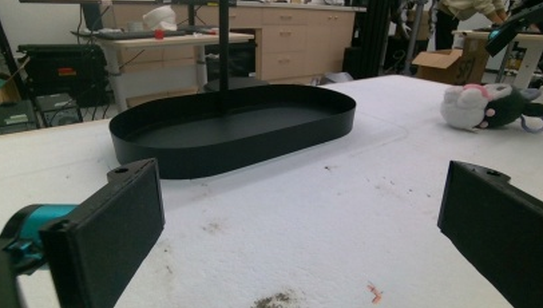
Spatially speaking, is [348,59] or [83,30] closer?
[83,30]

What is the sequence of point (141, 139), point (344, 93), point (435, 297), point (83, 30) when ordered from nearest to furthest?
point (435, 297) → point (141, 139) → point (344, 93) → point (83, 30)

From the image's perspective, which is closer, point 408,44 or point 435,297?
point 435,297

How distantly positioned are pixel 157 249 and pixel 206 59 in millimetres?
2028

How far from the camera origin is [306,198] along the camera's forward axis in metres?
0.232

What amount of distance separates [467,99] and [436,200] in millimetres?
194

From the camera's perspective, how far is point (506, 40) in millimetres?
410

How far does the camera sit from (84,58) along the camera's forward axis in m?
2.249

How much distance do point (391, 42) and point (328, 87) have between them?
132.34 inches

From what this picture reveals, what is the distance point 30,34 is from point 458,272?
3207mm

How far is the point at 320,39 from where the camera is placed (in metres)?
3.162

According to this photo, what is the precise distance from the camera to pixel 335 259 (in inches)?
6.91

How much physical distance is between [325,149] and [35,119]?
4.496ft

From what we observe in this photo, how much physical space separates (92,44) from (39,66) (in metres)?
0.400

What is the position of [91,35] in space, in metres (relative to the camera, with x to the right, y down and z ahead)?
(-0.843, -0.554, 1.352)

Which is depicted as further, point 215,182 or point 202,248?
point 215,182

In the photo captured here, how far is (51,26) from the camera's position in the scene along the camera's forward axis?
2444 millimetres

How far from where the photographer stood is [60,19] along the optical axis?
97.72 inches

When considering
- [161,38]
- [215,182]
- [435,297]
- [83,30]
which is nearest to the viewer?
[435,297]

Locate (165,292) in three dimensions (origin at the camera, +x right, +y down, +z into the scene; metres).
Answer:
(-0.056, 0.073, 0.152)

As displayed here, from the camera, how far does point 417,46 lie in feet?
11.066

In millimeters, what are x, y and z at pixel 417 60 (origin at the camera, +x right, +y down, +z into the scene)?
(1084, -687, 2138)

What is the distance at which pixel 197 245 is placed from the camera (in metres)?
0.183
